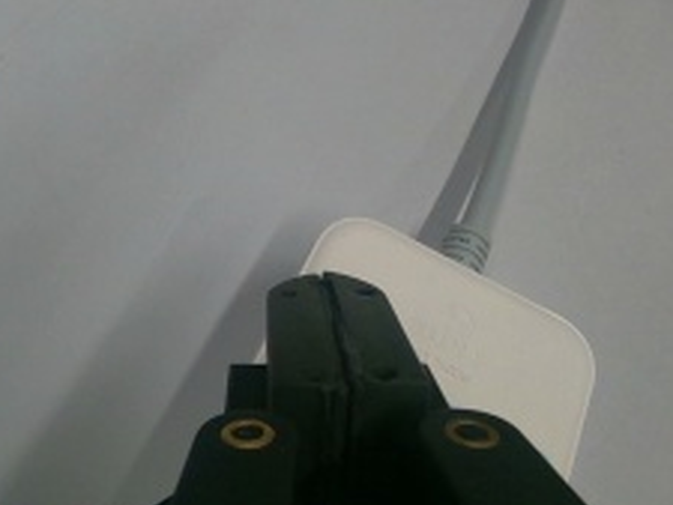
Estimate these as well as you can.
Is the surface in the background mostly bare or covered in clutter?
The surface is mostly bare.
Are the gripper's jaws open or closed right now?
The gripper is closed, with its two fingers pressed together.
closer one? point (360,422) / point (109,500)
Point (360,422).
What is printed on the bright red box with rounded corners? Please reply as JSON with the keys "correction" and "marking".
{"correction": "The box with rounded corners is white, not bright red.", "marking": "faint and too blurry to read"}
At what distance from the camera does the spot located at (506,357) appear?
About 15.0 cm.
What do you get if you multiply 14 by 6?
84
